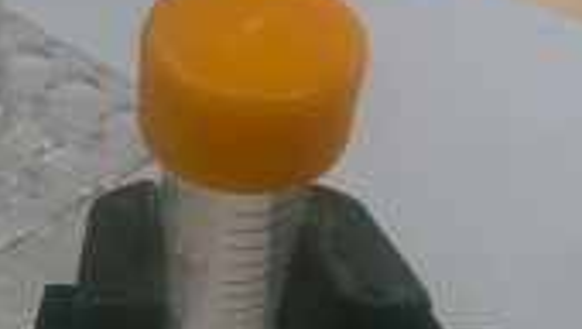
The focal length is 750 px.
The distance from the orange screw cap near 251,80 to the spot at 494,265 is 25.3 cm.
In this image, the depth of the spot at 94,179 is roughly 19.7 cm.
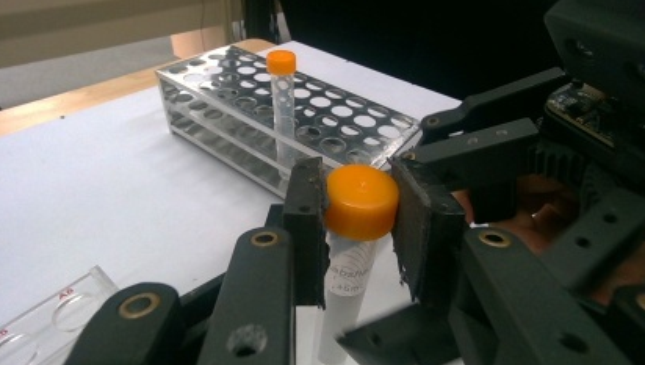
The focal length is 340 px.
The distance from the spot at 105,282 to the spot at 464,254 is 16.1 cm.
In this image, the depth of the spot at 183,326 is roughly 6.3 cm.
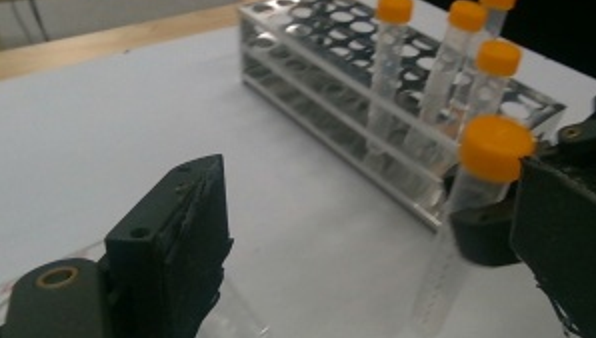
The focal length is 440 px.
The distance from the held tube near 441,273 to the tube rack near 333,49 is 19.7 cm.
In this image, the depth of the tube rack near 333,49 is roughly 31.7 cm.
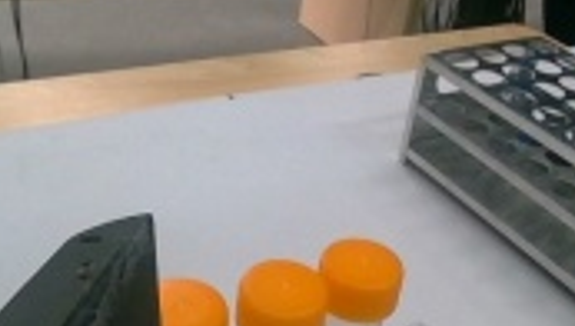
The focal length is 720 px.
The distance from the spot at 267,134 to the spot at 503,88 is 15.2 cm.
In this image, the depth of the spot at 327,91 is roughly 53.5 cm.
